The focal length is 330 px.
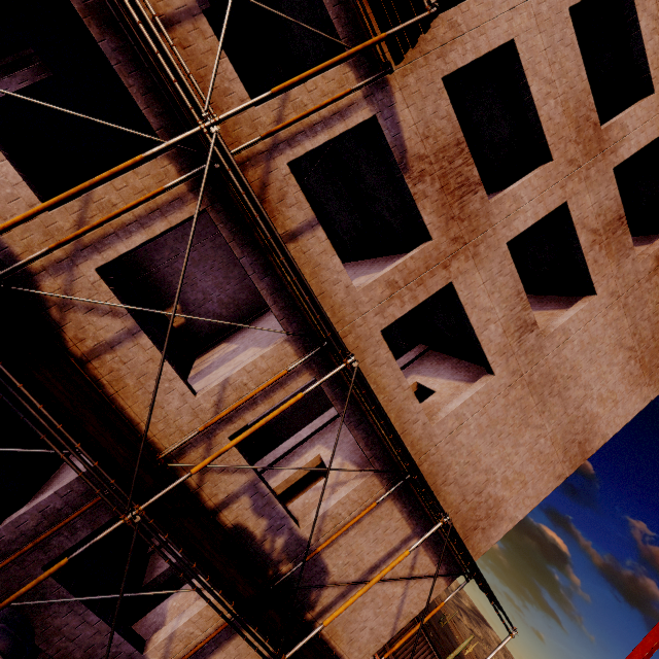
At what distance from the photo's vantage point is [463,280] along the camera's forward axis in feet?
26.3

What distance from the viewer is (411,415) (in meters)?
8.12

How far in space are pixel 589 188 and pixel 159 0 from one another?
10.5 meters

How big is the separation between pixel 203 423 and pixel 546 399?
9145 millimetres

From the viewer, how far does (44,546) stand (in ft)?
20.1

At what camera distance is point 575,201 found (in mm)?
8719

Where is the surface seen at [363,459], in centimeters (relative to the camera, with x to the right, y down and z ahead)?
(96, 364, 920)

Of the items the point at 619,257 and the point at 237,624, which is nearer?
the point at 237,624

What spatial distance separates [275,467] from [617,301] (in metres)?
10.7

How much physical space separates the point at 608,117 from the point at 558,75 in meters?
4.28

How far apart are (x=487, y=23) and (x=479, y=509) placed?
472 inches

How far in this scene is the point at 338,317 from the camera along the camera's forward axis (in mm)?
7211

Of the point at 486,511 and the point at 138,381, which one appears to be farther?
the point at 486,511

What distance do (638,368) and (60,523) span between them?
608 inches

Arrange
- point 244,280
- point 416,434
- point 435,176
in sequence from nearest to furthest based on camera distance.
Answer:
1. point 435,176
2. point 416,434
3. point 244,280

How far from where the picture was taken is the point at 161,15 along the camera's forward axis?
5551mm

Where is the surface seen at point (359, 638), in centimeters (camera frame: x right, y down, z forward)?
(79, 806, 859)

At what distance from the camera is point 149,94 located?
5652 mm

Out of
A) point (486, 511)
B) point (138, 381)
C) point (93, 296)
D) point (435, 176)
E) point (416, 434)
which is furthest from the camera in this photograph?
point (486, 511)

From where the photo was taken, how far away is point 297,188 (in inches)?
259

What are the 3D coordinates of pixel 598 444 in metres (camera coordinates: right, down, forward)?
(8.43, 3.60, 10.32)

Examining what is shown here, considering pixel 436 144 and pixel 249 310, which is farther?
pixel 249 310

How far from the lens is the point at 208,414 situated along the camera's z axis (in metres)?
6.67
